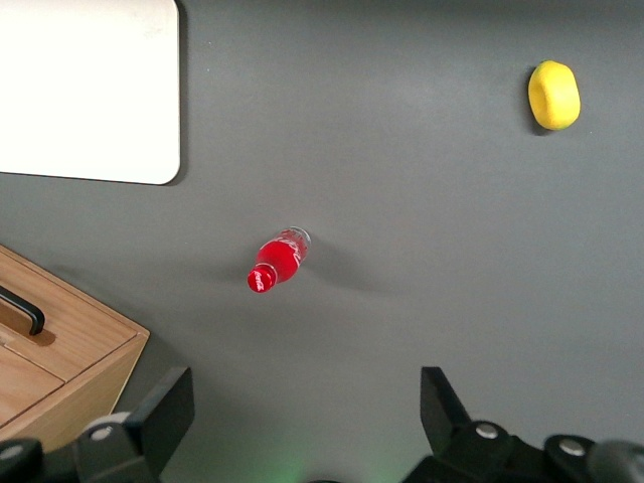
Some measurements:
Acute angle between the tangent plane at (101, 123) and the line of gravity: 89 deg
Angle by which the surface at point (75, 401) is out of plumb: 2 deg
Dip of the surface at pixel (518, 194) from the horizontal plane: 0 deg
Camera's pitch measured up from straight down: 14 deg
